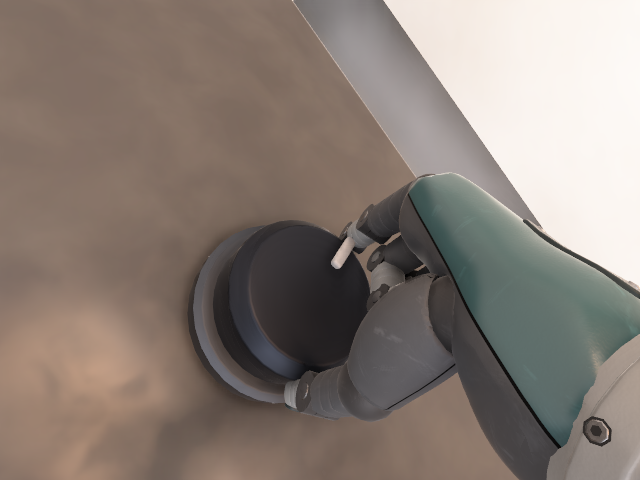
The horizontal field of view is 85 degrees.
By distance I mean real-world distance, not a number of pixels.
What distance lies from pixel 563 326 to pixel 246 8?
0.35 metres

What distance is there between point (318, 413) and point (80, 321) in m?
0.12

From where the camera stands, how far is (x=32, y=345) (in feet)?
0.51

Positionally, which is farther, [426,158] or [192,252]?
[426,158]

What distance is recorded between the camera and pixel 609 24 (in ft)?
1.05

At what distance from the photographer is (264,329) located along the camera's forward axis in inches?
6.15

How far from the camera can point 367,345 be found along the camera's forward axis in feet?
0.35

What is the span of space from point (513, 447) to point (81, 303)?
0.18m

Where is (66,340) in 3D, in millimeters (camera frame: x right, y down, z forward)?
(-116, 46, 161)

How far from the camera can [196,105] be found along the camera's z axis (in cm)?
24.5

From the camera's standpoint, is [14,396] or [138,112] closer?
[14,396]

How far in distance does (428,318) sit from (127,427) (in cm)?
15.0

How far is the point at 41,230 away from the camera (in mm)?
171

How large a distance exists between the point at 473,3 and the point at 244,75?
0.909ft

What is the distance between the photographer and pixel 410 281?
0.340ft

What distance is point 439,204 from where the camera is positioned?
4.49 inches

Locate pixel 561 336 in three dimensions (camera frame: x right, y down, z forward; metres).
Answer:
(0.045, 0.018, 0.066)

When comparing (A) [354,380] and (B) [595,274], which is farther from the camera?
(A) [354,380]

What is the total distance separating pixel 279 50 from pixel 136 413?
0.30 m

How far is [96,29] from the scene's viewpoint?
0.23m

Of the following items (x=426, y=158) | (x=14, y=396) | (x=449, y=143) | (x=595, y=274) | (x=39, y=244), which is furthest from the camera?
(x=426, y=158)

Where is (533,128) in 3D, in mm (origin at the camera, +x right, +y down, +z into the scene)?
(242, -126, 396)

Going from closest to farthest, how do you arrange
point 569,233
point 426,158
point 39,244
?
1. point 39,244
2. point 569,233
3. point 426,158
